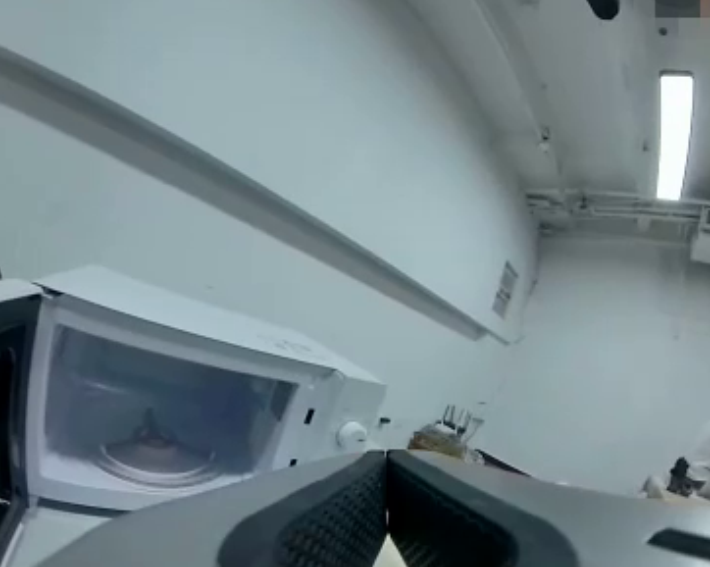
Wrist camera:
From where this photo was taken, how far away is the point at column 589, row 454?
It's about 89.7 in away.
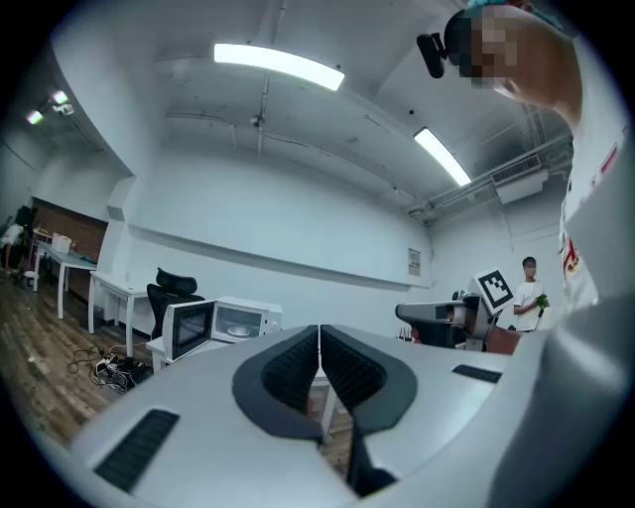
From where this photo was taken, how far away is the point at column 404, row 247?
It's about 110.1 in away.
